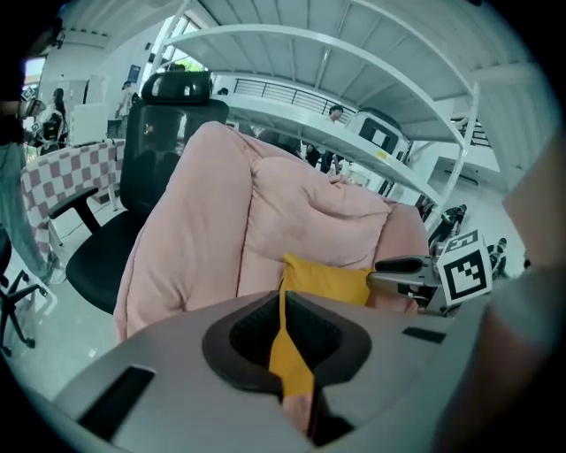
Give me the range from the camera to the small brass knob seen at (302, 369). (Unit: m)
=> This image doesn't seem to have a small brass knob in it.
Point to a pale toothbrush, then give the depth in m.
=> I don't see any pale toothbrush in this image.
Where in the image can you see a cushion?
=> (327, 284)
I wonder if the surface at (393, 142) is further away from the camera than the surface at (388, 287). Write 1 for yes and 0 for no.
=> 1
